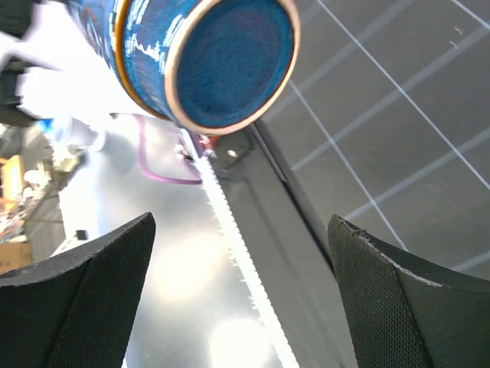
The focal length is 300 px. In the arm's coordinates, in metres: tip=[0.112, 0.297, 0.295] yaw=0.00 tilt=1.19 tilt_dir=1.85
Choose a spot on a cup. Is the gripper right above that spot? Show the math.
Cup: pixel (203, 64)
Where the gripper would land: (368, 241)
Gap right in the image ≈ 0.034 m, after correcting for the viewing angle (in raw pixels, the point is left of the landing spot)
Gap up in the image ≈ 0.035 m
Image right, in the arm's axes = (cos(yaw), sin(yaw)) = (cos(0.00), sin(0.00)) = (1.000, 0.000)
Image up, in the arm's axes = (-sin(yaw), cos(yaw)) = (0.000, 1.000)
Move = gap right · image right + gap up · image up = 0.034 · (1.000, 0.000) + 0.035 · (0.000, 1.000) = (0.034, 0.035) m
Target = tip + move = (0.112, 0.297) + (0.034, 0.035) = (0.146, 0.332) m
Length of the move = √(0.034² + 0.035²) = 0.049 m
Lined up (within 0.02 m)? 0.049 ≥ 0.02, so no
